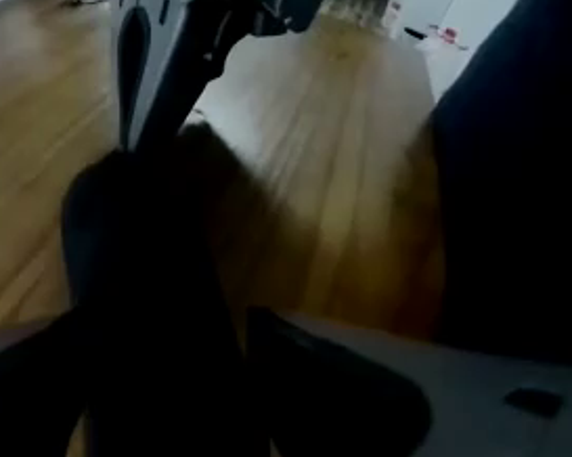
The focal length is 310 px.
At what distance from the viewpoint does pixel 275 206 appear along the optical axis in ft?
0.666

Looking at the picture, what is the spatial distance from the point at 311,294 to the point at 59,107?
0.221 metres

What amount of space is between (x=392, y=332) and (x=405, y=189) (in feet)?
0.360

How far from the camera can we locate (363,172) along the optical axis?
0.803 feet

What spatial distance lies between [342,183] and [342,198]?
1.3 centimetres

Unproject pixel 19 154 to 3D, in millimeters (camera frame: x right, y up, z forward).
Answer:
(-173, 44, 155)

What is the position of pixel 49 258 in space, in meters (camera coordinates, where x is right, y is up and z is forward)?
(-0.119, -0.022, 0.135)

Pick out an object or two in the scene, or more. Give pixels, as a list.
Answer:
- glasses case [147,319]

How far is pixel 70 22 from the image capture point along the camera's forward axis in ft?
0.834

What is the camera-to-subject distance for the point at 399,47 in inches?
16.56

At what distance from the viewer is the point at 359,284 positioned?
19.4cm

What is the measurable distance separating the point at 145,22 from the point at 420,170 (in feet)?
0.767

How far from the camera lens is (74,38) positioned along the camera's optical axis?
237 millimetres

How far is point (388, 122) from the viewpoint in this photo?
0.966ft

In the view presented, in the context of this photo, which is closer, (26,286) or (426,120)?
(26,286)

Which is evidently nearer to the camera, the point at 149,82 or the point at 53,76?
the point at 149,82

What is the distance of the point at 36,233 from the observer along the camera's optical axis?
0.452 ft

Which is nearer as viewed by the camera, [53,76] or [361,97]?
[53,76]
